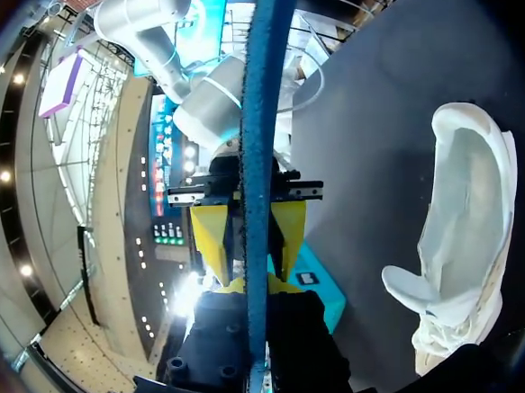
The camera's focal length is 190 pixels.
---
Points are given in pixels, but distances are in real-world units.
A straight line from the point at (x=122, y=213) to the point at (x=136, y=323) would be 358 centimetres long.
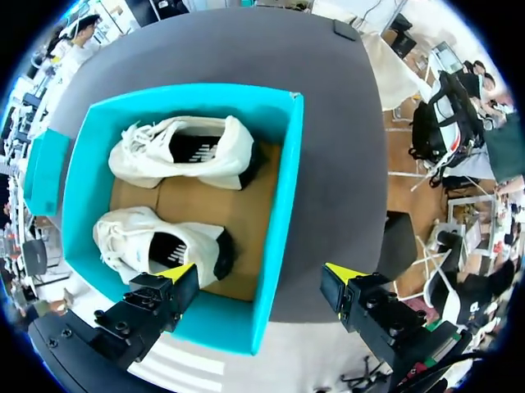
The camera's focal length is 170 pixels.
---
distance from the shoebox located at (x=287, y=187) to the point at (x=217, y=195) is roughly 16 centimetres
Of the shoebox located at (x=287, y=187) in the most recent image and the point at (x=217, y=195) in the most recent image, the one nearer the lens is the shoebox located at (x=287, y=187) in the most recent image.
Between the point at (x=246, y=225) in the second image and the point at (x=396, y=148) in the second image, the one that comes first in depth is the point at (x=246, y=225) in the second image.
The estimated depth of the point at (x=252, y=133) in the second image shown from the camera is 27 centimetres.
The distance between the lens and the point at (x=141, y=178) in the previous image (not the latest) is 545 centimetres.
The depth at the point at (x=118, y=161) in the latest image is 22 centimetres.
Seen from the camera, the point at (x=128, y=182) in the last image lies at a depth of 29 centimetres.
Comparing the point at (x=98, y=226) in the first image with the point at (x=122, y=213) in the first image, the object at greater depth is the point at (x=122, y=213) in the first image.
